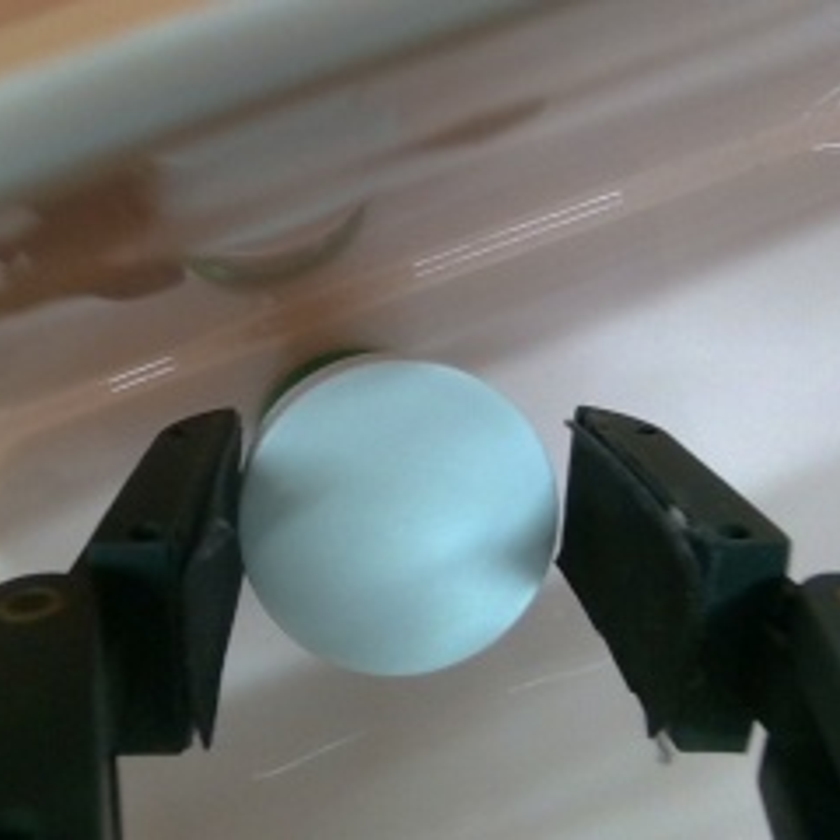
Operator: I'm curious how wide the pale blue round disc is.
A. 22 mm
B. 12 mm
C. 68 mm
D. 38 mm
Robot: D
